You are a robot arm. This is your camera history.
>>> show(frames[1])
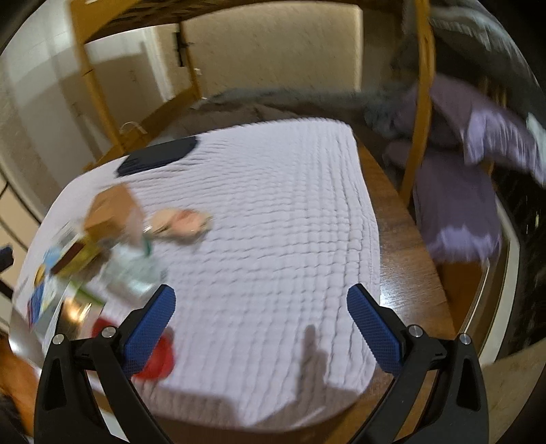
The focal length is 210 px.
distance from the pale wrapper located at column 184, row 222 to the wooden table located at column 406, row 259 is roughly two hundred twelve millimetres
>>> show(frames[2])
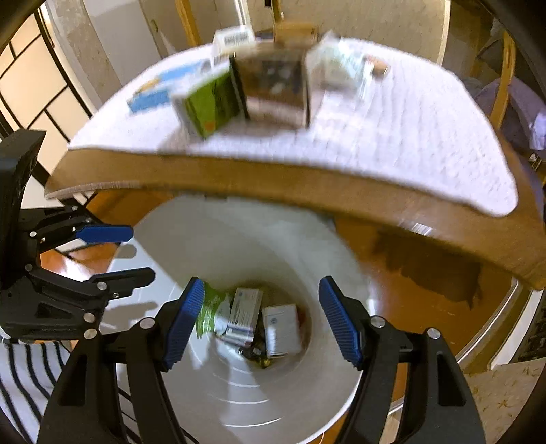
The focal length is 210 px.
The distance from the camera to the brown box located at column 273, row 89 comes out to one hundred four millimetres.
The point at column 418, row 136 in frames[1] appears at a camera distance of five hundred six millimetres.
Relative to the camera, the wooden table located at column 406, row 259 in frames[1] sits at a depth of one hundred sixty millimetres.
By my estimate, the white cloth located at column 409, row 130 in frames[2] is one hundred sixteen millimetres from the camera.
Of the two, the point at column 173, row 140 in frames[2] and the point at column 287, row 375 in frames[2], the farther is the point at column 287, row 375 in frames[2].
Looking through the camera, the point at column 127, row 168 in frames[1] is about two hundred ninety-eight millimetres away.
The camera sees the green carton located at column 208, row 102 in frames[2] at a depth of one hundred fourteen millimetres.
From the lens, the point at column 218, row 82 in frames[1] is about one thousand eight hundred fifty-five millimetres away.
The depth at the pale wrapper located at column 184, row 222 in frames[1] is one hundred ninety-one millimetres.
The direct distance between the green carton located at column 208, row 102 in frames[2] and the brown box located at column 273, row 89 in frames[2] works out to forty-two millimetres.
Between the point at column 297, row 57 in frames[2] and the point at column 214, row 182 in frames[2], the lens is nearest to the point at column 297, row 57 in frames[2].
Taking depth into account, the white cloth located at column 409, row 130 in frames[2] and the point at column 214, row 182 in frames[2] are one hundred forty-seven millimetres apart.
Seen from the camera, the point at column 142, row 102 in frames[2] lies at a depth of one hundred eighty-three millimetres.
